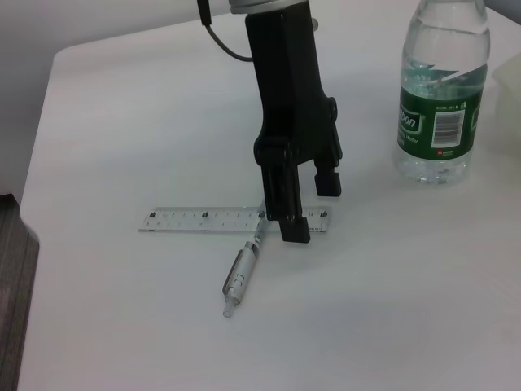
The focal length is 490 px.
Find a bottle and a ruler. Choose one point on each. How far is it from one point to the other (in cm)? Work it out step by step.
Bottle: at (448, 42), depth: about 33.4 cm
Ruler: at (161, 219), depth: about 41.4 cm
Difference in the image plane: about 24.3 cm
Depth difference = 41.4 - 33.4 = 8.0 cm
Straight-line distance = sqrt(difference in the image plane^2 + depth difference^2) = sqrt(24.3^2 + 8.0^2) = 25.6 cm
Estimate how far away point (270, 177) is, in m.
0.32
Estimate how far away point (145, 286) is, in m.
0.36
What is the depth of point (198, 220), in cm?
40.6
